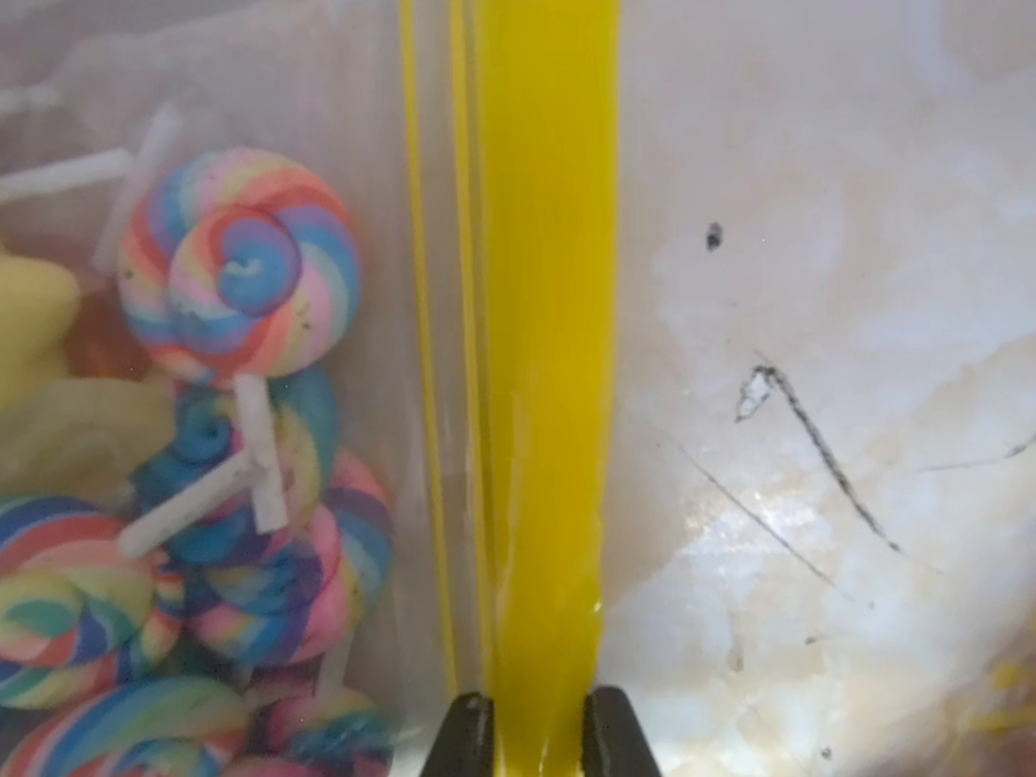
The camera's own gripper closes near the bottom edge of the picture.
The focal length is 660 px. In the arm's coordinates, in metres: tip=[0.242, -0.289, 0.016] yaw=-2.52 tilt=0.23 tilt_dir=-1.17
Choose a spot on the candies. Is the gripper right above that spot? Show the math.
Candies: pixel (236, 279)
Spot straight below the gripper: (528, 737)
Error right in the image ≈ -0.033 m
Error up in the image ≈ 0.063 m
Image right, in the arm's axes = (cos(yaw), sin(yaw)) = (cos(-2.52), sin(-2.52)) = (-0.813, -0.582)
Image up, in the arm's axes = (-sin(yaw), cos(yaw)) = (0.582, -0.813)
Move = error right · image right + error up · image up = -0.033 · (-0.813, -0.582) + 0.063 · (0.582, -0.813) = (0.063, -0.032) m
Goal = tip + move = (0.242, -0.289) + (0.063, -0.032) = (0.305, -0.321) m
Distance to move = √(0.063² + (-0.032)²) = 0.071 m
Lined up (within 0.02 m)? 0.071 ≥ 0.02, so no
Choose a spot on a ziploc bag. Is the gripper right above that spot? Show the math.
Ziploc bag: pixel (22, 410)
Spot straight below the gripper: (528, 737)
Error right in the image ≈ -0.056 m
Error up in the image ≈ 0.050 m
Image right, in the arm's axes = (cos(yaw), sin(yaw)) = (cos(-2.52), sin(-2.52)) = (-0.813, -0.582)
Image up, in the arm's axes = (-sin(yaw), cos(yaw)) = (0.582, -0.813)
Move = error right · image right + error up · image up = -0.056 · (-0.813, -0.582) + 0.050 · (0.582, -0.813) = (0.075, -0.008) m
Goal = tip + move = (0.242, -0.289) + (0.075, -0.008) = (0.317, -0.297) m
Distance to move = √(0.075² + (-0.008)²) = 0.075 m
Lined up (within 0.02 m)? 0.075 ≥ 0.02, so no
